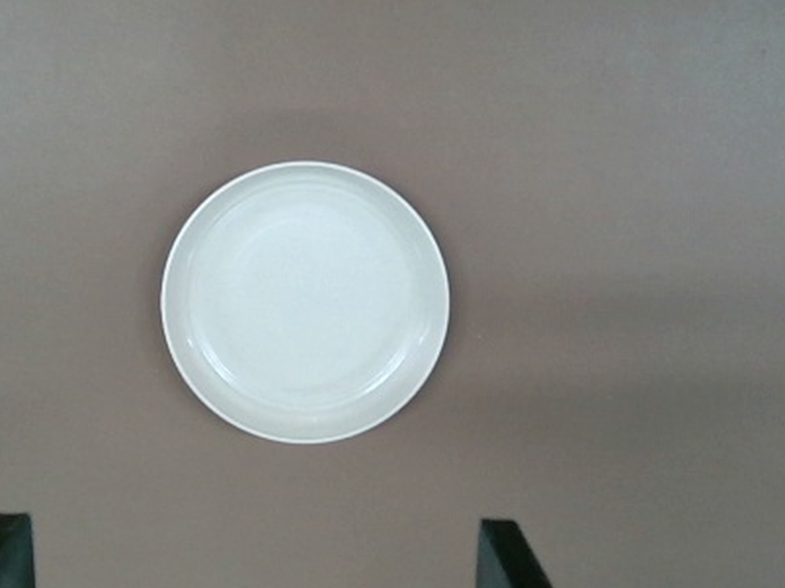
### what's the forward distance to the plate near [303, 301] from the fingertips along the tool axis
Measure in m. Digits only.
0.375

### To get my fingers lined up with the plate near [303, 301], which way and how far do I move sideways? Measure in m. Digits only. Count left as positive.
-0.009

